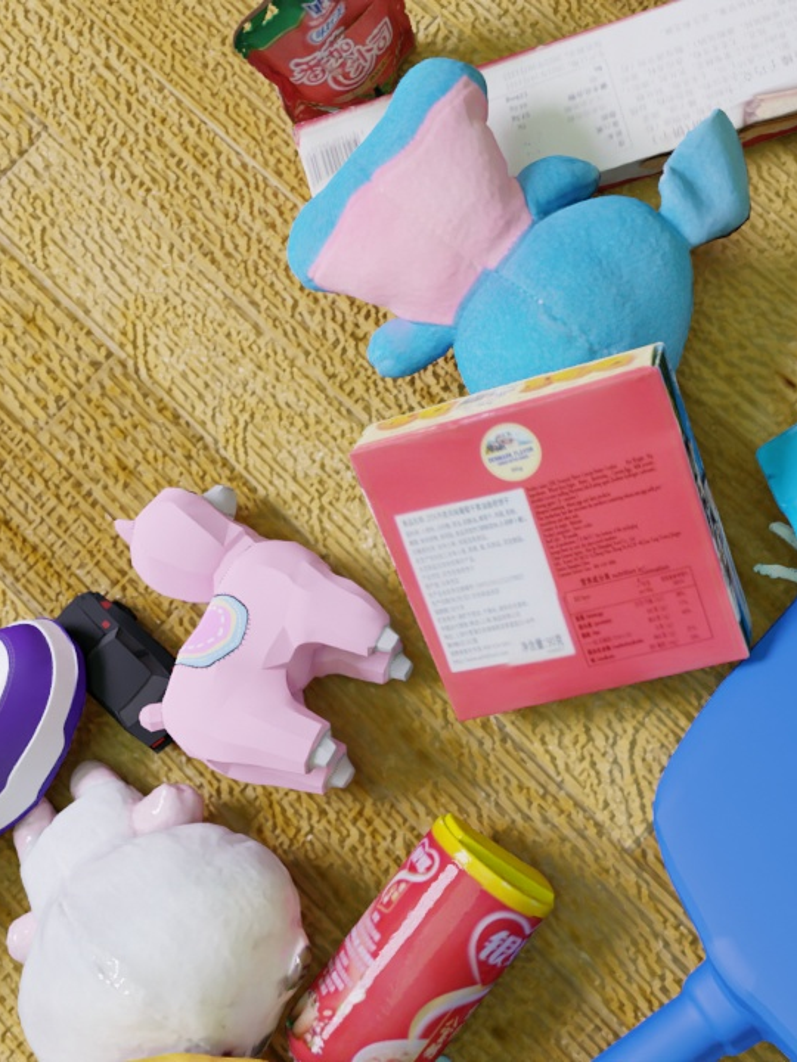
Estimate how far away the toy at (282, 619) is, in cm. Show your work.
Opposite edges: (159, 493), (407, 678)
Real size ≈ 14.8 cm
Size in the image = √((407 − 159)² + (678 − 493)²) = 309 px
Focal length ≈ 1350 px
Distance = focal length × real size ÷ size in the image = 1350 × 14.8 ÷ 309 = 64.7 cm
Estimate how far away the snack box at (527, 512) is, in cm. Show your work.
Opposite edges: (402, 585), (710, 494)
Real size ≈ 14.4 cm
Size in the image = √((710 − 402)² + (585 − 494)²) = 321 px
Distance = focal length × real size ÷ size in the image = 1350 × 14.4 ÷ 321 = 60.6 cm
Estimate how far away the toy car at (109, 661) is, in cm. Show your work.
Opposite edges: (56, 618), (172, 741)
Real size ≈ 8.4 cm
Size in the image = √((172 − 56)² + (741 − 618)²) = 169 px
Distance = focal length × real size ÷ size in the image = 1350 × 8.4 ÷ 169 = 67.1 cm
